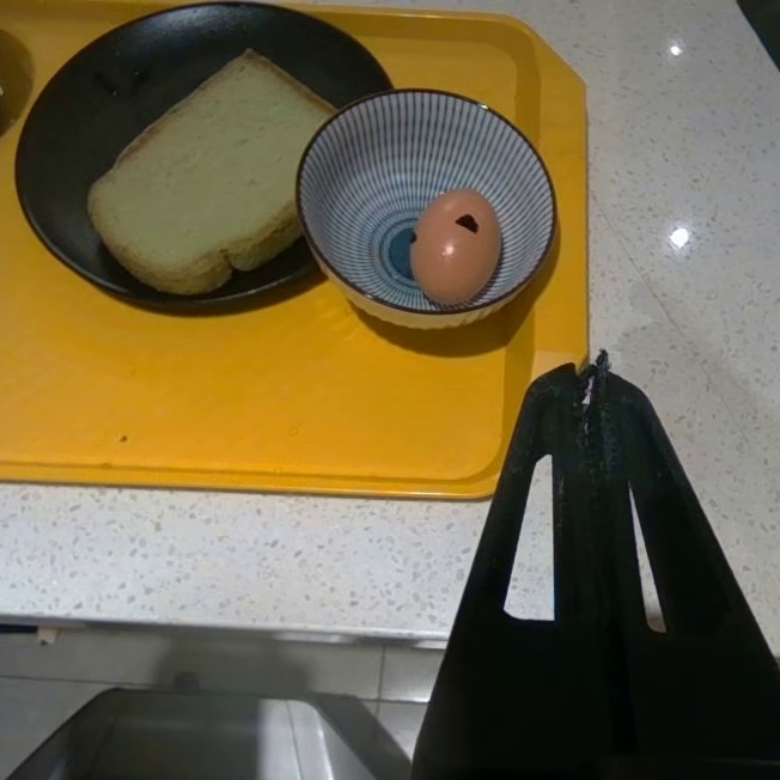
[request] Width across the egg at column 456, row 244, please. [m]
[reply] 0.040 m
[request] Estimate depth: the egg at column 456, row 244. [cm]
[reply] 33.9 cm
